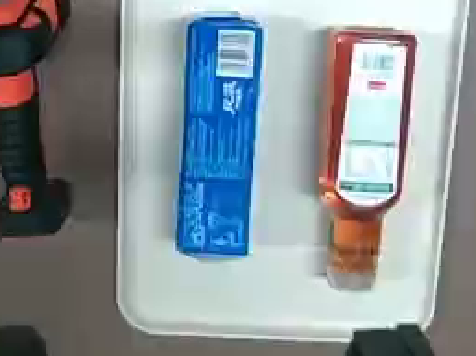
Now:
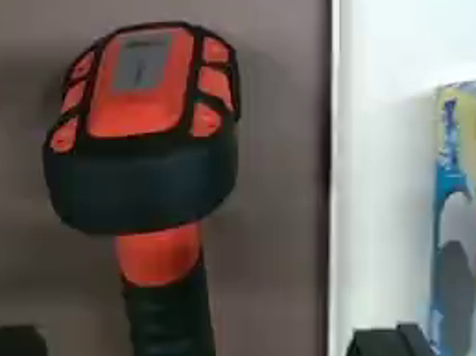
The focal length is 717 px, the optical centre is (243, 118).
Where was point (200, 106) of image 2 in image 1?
[31, 13]
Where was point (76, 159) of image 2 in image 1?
out of view
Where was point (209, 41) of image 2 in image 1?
out of view
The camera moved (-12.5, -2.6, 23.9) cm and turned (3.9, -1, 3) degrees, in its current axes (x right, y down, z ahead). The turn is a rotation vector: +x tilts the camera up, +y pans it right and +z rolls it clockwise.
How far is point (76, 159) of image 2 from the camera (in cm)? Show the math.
Same point in image 1: out of view, so can't triangulate
Estimated depth ~ 23.0 cm
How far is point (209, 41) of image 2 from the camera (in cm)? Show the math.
Same point in image 1: out of view, so can't triangulate
Estimated depth ~ 30.3 cm
